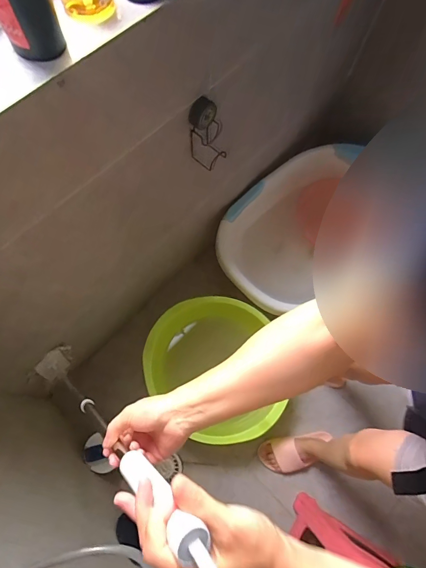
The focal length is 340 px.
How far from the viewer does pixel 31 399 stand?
1014 mm

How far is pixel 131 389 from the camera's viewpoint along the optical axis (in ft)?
4.365

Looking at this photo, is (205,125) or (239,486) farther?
(239,486)

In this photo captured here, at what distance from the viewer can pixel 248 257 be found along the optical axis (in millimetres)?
1376

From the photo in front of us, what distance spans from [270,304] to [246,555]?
35.40 inches

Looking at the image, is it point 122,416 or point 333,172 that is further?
point 333,172

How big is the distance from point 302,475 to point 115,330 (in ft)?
2.715

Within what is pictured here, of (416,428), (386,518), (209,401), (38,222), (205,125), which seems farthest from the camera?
(386,518)

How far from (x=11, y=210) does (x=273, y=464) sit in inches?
42.85

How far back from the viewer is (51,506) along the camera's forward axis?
0.648 m

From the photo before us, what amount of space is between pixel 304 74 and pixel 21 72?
111.3 cm

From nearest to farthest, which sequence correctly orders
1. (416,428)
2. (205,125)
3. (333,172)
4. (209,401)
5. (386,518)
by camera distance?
(209,401) < (416,428) < (205,125) < (386,518) < (333,172)

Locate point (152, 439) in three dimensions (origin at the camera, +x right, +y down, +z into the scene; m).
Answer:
(-0.080, 0.198, 0.424)

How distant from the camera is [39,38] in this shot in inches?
15.48

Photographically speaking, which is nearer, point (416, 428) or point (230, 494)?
point (416, 428)

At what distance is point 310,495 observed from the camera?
3.706 ft

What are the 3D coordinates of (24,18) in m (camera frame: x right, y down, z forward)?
(-0.221, -0.307, 0.372)

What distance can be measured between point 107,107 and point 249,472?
1.135 metres

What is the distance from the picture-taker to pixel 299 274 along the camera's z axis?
4.814 ft

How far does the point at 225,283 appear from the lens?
1.447m

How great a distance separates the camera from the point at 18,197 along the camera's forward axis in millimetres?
508

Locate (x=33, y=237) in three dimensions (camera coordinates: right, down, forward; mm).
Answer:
(-334, -85, 594)

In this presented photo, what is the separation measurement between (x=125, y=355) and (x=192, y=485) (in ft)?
3.726
